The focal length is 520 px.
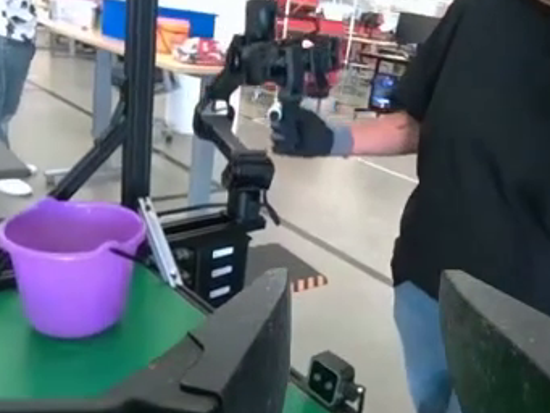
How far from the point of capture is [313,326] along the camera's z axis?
87.89 inches

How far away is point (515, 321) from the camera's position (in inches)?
3.06

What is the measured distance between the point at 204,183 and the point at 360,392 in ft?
9.036

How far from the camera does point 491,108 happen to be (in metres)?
0.680

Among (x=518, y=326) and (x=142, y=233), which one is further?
(x=142, y=233)

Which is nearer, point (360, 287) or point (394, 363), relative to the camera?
point (394, 363)

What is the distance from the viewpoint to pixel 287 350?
0.099 metres

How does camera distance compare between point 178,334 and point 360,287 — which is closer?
point 178,334

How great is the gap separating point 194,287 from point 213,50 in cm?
159.3

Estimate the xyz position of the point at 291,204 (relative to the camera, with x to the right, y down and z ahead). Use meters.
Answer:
(0.118, -0.017, 3.603)

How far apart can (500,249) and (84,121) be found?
4.506m

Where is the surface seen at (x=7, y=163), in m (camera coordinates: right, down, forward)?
(-0.530, -0.085, 1.084)

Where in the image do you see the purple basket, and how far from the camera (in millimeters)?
(71,263), 592 millimeters

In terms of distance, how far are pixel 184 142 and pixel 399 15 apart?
8.636ft

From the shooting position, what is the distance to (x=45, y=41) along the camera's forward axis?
19.506 ft

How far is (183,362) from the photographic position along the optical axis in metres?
0.068

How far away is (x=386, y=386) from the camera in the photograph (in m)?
1.907

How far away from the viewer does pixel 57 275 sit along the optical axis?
0.598m
